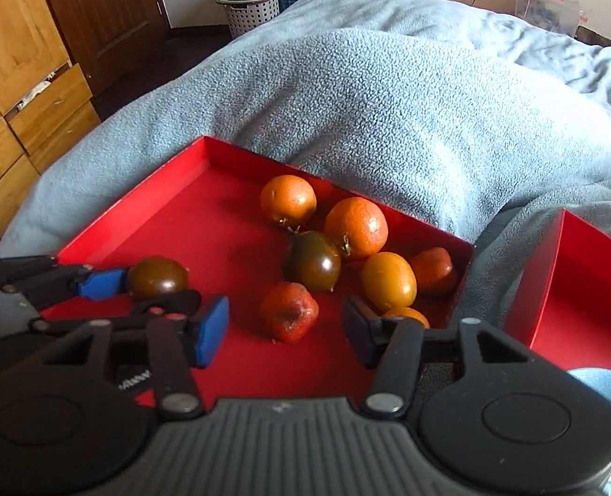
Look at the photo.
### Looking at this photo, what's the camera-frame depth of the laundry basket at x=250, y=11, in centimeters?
Around 139 cm.

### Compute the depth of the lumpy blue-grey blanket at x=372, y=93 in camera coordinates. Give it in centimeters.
Around 22 cm.

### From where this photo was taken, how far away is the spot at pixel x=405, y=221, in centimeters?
Around 23 cm.

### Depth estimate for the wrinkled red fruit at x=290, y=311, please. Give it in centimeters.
Around 19 cm.

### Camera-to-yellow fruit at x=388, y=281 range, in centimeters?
Around 20 cm.

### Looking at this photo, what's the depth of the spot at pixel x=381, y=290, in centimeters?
Around 21 cm.

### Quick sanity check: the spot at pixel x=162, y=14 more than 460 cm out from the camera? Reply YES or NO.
NO.

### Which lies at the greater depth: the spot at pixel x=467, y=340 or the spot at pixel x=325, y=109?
The spot at pixel x=325, y=109.

